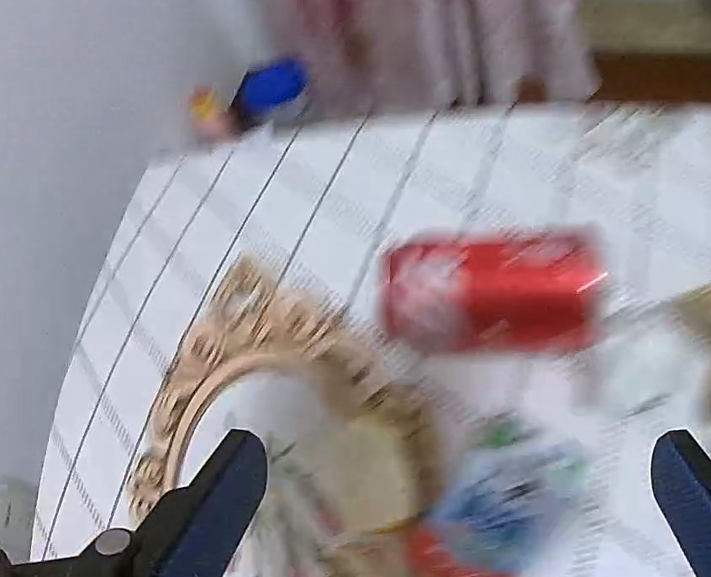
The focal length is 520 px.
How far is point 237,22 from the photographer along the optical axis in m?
1.077

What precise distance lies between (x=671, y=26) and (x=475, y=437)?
1279mm

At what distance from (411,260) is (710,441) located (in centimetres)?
18.3

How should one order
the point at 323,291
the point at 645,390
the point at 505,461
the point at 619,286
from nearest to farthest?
the point at 505,461
the point at 645,390
the point at 619,286
the point at 323,291

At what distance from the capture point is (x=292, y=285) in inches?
13.58

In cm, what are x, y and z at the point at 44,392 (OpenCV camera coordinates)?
(-44.5, 14.2, 62.0)

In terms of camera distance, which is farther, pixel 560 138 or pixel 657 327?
pixel 560 138

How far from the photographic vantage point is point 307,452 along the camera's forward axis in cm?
28.1

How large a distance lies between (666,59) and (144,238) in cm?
113.5

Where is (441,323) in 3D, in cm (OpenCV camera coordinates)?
(4.1, 1.7, 24.4)

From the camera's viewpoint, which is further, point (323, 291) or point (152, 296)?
point (152, 296)

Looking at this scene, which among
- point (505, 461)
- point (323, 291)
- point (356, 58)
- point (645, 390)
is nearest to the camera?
point (505, 461)

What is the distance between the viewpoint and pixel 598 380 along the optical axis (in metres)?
0.248

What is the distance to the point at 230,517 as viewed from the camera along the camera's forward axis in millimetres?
95

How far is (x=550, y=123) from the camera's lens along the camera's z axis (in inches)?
13.83

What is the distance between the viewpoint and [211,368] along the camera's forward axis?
0.332 meters

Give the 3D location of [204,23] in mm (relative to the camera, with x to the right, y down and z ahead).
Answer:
(-352, -567, 985)

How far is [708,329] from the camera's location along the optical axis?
0.239m

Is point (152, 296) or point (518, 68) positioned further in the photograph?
point (518, 68)

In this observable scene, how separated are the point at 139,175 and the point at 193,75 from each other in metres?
0.278

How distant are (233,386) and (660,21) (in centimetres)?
132.8

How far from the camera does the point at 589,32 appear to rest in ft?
3.465

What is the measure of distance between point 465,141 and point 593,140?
0.096 metres
